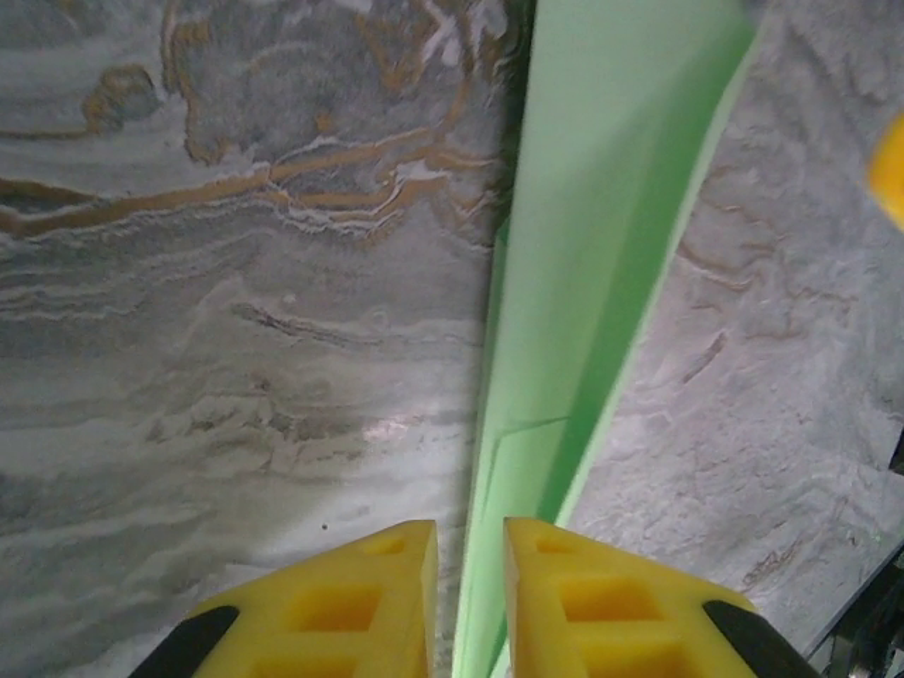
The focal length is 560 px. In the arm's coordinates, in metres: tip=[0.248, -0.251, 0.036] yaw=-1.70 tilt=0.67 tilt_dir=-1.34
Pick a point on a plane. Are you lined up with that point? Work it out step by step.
Plane: pixel (609, 212)
Where the gripper would land if lowered straight down: (396, 492)
Gap right in the image: about 0.056 m
Gap up in the image: about 0.055 m
Image right, in the arm's axes = (cos(yaw), sin(yaw)) = (cos(-1.70), sin(-1.70)) = (-0.129, -0.992)
Image up, in the arm's axes = (-sin(yaw), cos(yaw)) = (0.992, -0.129)
Move = gap right * image right + gap up * image up = 0.056 * (-0.129, -0.992) + 0.055 * (0.992, -0.129) = (0.047, -0.063) m
New position = tip + move = (0.248, -0.251) + (0.047, -0.063) = (0.295, -0.314) m
Distance to move = sqrt(0.047^2 + (-0.063)^2) = 0.079 m
Lined up (within 0.02 m)? 0.079 >= 0.02, so no
